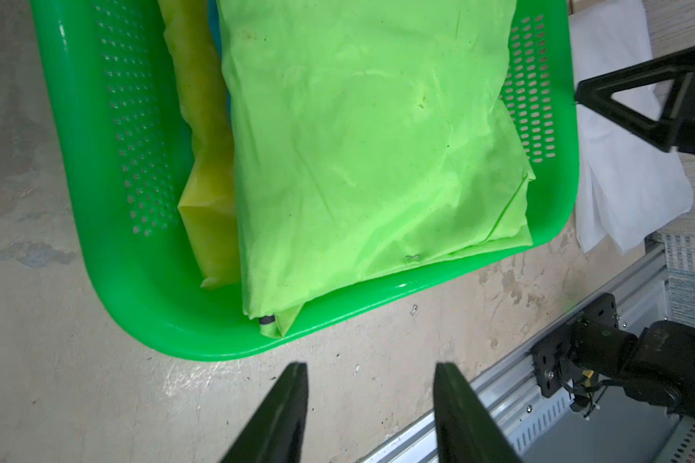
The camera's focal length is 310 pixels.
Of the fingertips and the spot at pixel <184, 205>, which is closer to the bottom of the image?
The fingertips are nearer the bottom of the image than the spot at pixel <184, 205>.

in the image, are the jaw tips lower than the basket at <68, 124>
Yes.

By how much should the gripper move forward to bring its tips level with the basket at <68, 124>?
Looks like 6.5 cm.

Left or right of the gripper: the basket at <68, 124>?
Left!

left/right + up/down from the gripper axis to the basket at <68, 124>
It's 12.7 cm to the left and 5.7 cm up.

